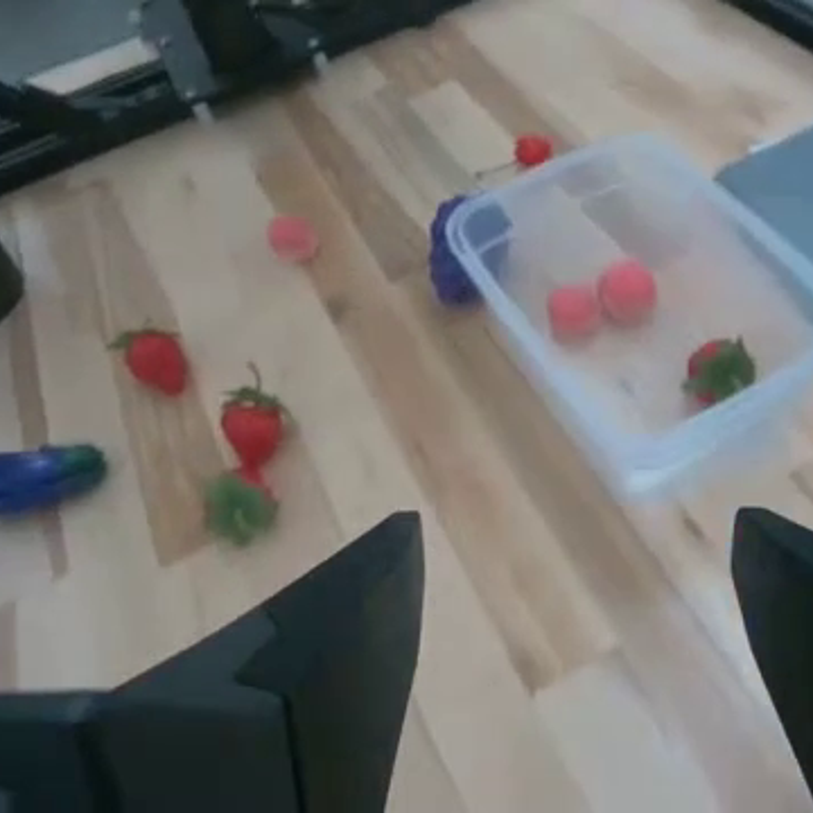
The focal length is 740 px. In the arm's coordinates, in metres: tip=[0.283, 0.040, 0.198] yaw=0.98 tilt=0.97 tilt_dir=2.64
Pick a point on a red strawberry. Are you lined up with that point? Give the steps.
Red strawberry: pixel (154, 357)
Going straight down, the gripper lands at: (611, 772)
Error right in the picture ≈ -0.244 m
Error up in the picture ≈ 0.218 m
Picture right, in the arm's axes = (cos(yaw), sin(yaw)) = (cos(0.98), sin(0.98)) = (0.557, 0.830)
Picture up, in the arm's axes = (-sin(yaw), cos(yaw)) = (-0.830, 0.557)
Move = error right · picture right + error up · picture up = -0.244 · (0.557, 0.830) + 0.218 · (-0.830, 0.557) = (-0.317, -0.081) m
Target = tip + move = (0.283, 0.040) + (-0.317, -0.081) = (-0.034, -0.041) m
Length of the move = √((-0.317)² + (-0.081)²) = 0.327 m
Lined up (within 0.02 m)? 0.327 ≥ 0.02, so no
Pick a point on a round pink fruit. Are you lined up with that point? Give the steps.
Round pink fruit: pixel (626, 281)
Going straight down, the gripper lands at: (611, 772)
Error right in the picture ≈ 0.027 m
Error up in the picture ≈ 0.241 m
Picture right, in the arm's axes = (cos(yaw), sin(yaw)) = (cos(0.98), sin(0.98)) = (0.557, 0.830)
Picture up, in the arm's axes = (-sin(yaw), cos(yaw)) = (-0.830, 0.557)
Move = error right · picture right + error up · picture up = 0.027 · (0.557, 0.830) + 0.241 · (-0.830, 0.557) = (-0.185, 0.157) m
Target = tip + move = (0.283, 0.040) + (-0.185, 0.157) = (0.098, 0.197) m
Length of the move = √((-0.185)² + 0.157²) = 0.243 m
Lined up (within 0.02 m)? 0.243 ≥ 0.02, so no
